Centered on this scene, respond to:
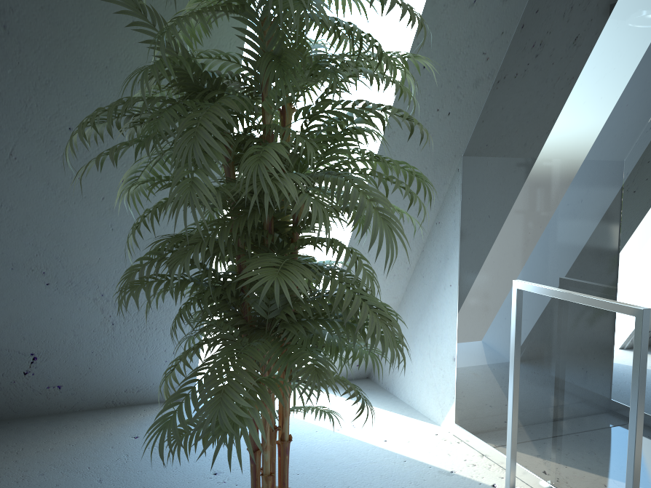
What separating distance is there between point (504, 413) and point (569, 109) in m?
1.30

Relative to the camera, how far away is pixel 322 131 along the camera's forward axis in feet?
6.03

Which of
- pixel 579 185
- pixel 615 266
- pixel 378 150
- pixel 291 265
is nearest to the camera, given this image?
pixel 291 265

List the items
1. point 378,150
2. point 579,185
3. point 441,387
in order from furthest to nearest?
point 441,387
point 378,150
point 579,185

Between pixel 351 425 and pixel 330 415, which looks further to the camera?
pixel 351 425

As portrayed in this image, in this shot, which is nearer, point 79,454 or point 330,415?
point 330,415

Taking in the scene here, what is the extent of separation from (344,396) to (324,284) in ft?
7.51

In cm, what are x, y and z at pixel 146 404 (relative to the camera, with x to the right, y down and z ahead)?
(-99, 90, 360)

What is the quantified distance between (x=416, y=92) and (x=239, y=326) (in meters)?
1.38

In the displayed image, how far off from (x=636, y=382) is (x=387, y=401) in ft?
6.20

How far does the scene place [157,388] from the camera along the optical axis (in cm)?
356

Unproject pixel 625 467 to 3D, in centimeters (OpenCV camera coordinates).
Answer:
(101, 76, 214)

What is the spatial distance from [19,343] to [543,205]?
95.2 inches

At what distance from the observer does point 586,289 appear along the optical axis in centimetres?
229

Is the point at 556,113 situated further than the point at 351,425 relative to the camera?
No

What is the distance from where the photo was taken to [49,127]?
2.37 metres

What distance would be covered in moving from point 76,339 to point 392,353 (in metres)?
2.14

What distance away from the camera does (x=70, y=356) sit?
3193 millimetres

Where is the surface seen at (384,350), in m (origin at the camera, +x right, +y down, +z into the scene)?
(0.15, 0.26, 1.59)

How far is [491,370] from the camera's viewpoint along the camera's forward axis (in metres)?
2.84

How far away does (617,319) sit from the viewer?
216 cm

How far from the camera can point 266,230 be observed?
174cm

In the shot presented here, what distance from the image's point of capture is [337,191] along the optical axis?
4.98 feet
